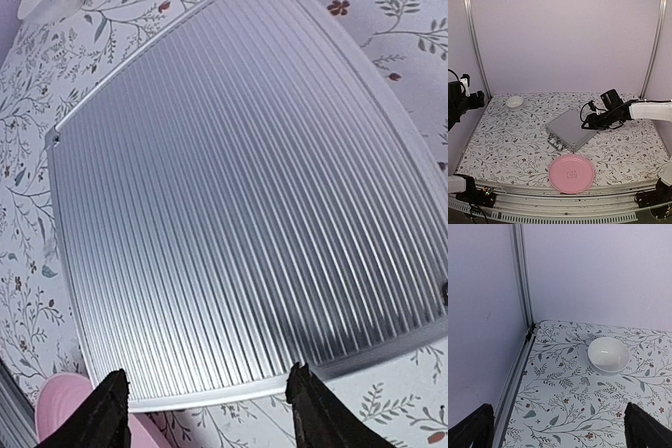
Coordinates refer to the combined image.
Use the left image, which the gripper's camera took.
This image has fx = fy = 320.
**Question:** Report the depth value at the ribbed lid located at (x=250, y=196).
**Answer:** I'd estimate 0.13 m.

**Question:** does the gripper's pointing line pass within 0.02 m of the ribbed lid located at (x=250, y=196)
**Answer:** no

